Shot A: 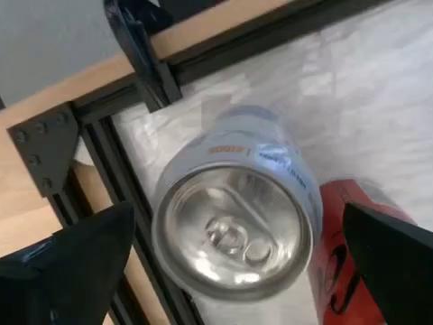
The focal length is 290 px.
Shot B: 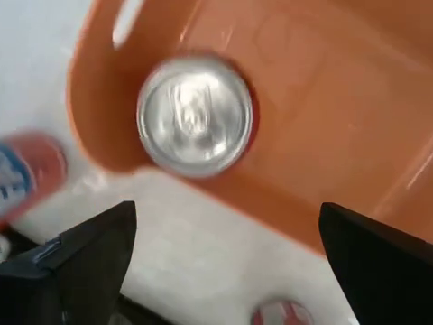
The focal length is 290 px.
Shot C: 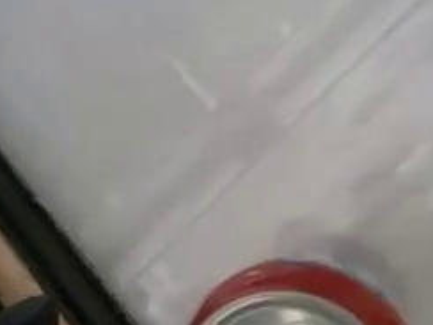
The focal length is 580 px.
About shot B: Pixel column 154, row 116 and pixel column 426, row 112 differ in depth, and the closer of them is pixel column 154, row 116.
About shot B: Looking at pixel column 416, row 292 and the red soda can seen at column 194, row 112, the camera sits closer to pixel column 416, row 292.
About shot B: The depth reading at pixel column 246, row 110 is fourteen centimetres.
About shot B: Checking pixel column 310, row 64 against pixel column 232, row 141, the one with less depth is pixel column 232, row 141.
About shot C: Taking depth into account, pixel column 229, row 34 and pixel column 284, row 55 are three centimetres apart.
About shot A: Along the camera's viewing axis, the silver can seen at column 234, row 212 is ten centimetres out.
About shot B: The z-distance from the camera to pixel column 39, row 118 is twenty-six centimetres.
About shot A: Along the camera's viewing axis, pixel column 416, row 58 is nineteen centimetres out.
